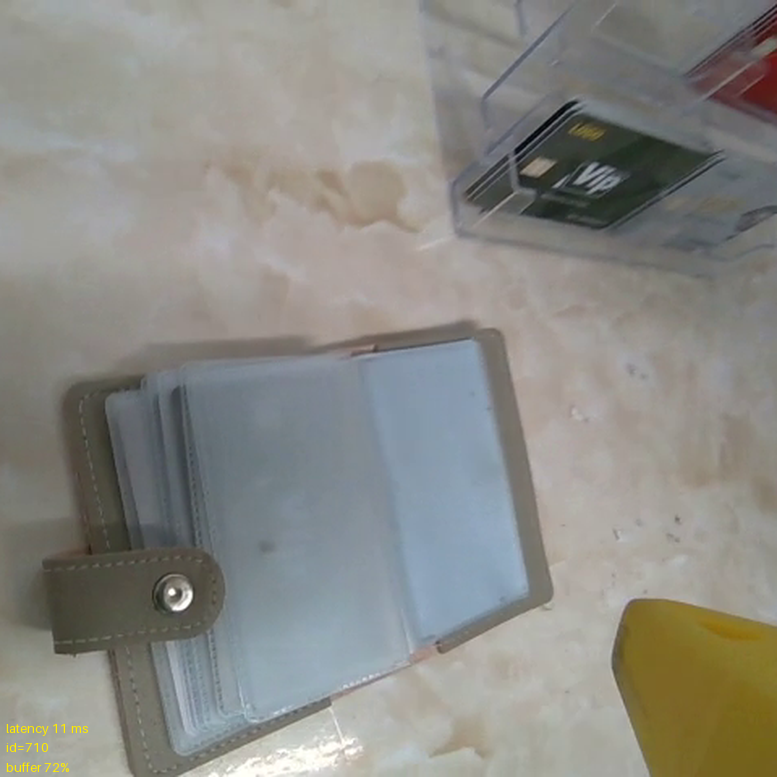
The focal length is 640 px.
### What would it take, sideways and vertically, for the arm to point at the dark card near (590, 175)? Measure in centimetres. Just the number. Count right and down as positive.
(11.5, -4.0)

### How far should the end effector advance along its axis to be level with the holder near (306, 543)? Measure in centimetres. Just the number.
7.7

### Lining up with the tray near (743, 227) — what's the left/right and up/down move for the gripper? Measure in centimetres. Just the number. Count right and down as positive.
(22.9, -0.7)

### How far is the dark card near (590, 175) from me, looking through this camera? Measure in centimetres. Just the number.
25.1

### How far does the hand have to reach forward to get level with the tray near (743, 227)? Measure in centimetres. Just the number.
26.2

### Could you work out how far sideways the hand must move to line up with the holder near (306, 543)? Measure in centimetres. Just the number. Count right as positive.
0.2

